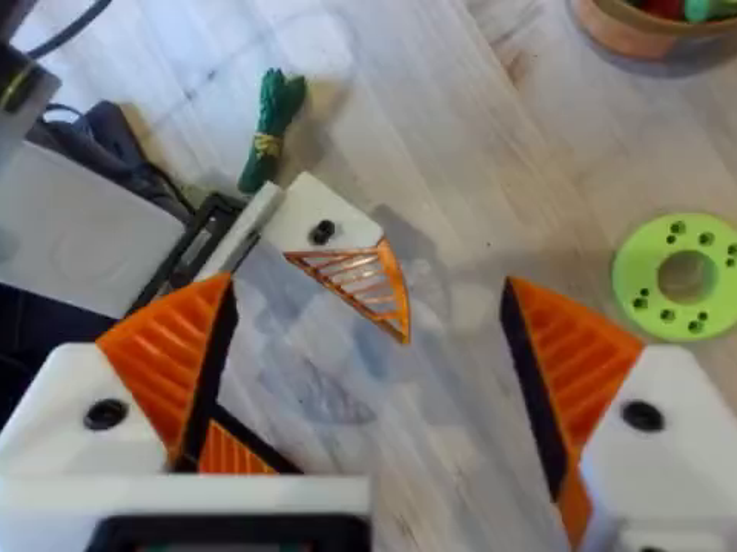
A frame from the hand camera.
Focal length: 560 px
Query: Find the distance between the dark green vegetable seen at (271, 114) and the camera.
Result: 44cm
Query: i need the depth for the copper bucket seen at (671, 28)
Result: 31cm
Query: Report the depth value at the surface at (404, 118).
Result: 44cm
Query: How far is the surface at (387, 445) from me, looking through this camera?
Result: 46cm
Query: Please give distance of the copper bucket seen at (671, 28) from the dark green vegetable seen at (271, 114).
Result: 27cm
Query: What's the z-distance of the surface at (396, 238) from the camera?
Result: 45cm
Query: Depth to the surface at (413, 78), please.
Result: 43cm
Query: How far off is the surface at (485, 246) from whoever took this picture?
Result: 43cm
